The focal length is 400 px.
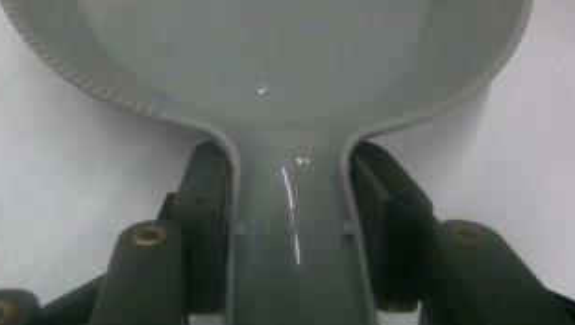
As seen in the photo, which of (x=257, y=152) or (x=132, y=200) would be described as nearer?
(x=257, y=152)

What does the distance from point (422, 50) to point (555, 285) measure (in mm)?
91

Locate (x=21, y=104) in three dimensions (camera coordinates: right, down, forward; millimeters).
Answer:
(-87, -19, 123)

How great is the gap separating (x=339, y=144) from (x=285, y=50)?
0.213 ft

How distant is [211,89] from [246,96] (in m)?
0.012

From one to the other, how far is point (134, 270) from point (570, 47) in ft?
0.653

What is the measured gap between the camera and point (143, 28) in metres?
0.139

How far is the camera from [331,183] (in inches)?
3.45

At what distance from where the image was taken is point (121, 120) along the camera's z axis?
123 millimetres

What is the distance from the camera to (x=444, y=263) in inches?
2.61

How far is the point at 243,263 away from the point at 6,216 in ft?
0.261

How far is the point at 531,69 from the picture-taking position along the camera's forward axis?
0.171 metres

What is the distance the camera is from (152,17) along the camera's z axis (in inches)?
5.61

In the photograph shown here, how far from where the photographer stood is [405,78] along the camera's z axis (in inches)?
5.63

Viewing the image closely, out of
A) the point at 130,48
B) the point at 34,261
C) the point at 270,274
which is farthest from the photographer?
the point at 130,48

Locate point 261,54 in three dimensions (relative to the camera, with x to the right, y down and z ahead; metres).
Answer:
(-0.010, -0.039, 0.143)

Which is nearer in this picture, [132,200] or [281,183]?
[281,183]

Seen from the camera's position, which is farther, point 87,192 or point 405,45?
point 405,45

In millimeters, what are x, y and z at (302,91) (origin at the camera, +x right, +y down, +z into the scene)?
(5, -24, 136)

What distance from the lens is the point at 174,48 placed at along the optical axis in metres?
0.138

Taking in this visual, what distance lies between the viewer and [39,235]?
4.31 inches

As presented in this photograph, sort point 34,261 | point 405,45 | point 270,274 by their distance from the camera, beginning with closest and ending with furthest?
point 270,274 < point 34,261 < point 405,45

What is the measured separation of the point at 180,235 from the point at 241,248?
0.016 meters
